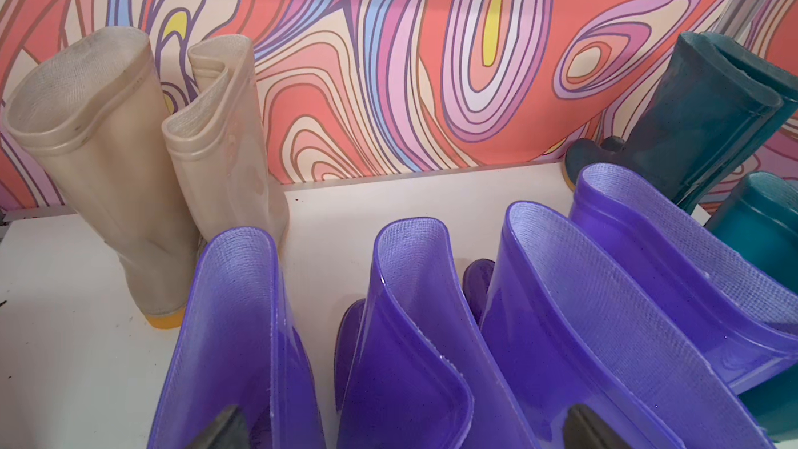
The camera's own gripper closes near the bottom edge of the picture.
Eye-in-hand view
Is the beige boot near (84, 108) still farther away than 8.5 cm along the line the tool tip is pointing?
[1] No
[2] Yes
[2]
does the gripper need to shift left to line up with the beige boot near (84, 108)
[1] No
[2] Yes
[2]
